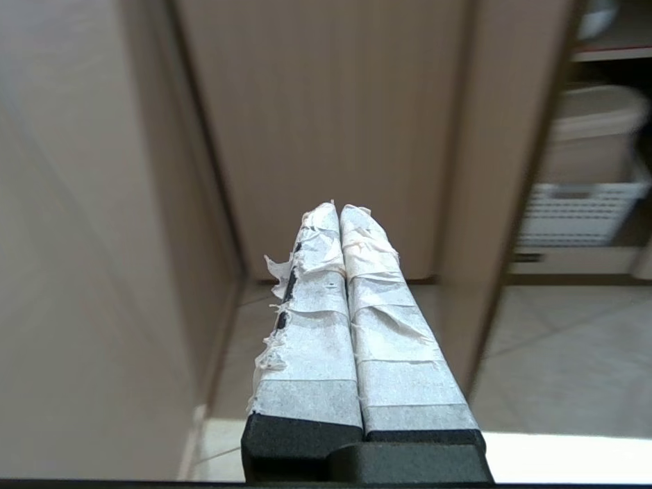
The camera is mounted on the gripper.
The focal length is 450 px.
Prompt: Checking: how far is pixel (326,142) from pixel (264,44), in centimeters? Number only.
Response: 19.4

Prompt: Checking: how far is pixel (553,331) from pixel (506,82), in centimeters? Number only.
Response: 62.1

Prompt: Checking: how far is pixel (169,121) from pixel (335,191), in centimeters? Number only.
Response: 32.9

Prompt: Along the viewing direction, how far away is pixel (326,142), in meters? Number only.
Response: 0.803

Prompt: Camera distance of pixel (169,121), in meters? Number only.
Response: 0.719

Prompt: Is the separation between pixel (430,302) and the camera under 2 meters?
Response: yes

